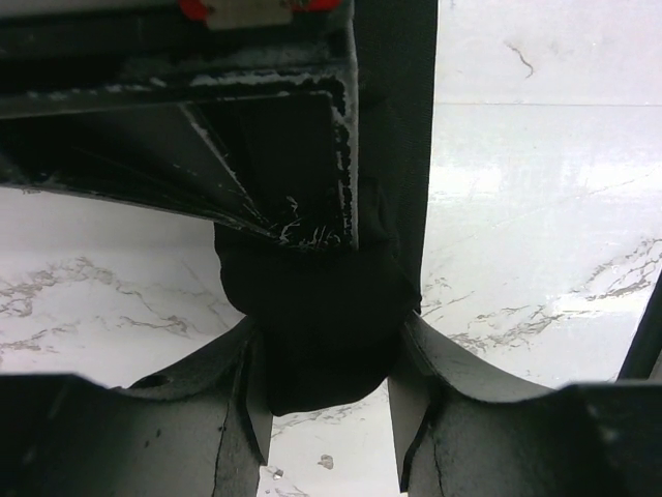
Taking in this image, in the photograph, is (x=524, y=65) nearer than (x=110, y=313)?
Yes

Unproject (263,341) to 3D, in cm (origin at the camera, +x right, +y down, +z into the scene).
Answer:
(-1.8, 2.2, 9.8)

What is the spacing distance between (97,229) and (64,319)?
0.042 m

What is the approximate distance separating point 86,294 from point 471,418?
0.148 meters

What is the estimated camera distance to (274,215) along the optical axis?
9.9 centimetres

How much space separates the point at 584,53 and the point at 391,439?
0.178 meters

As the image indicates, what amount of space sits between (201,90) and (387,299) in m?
0.083

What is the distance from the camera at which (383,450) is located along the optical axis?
200mm

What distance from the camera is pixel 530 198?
0.149 m

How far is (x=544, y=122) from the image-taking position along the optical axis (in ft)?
0.450

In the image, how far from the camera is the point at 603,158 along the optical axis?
14.5 centimetres

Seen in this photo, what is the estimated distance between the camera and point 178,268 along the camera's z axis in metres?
0.148

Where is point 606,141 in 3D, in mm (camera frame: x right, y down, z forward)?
(95, -39, 142)

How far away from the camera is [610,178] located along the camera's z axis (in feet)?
0.487

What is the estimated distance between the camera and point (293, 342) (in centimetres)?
11.8

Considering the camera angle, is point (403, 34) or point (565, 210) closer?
point (403, 34)

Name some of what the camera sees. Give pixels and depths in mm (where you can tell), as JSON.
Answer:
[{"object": "counter", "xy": [538, 207], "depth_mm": 151}, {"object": "tie", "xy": [322, 343]}]

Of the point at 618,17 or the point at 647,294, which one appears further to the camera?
the point at 647,294
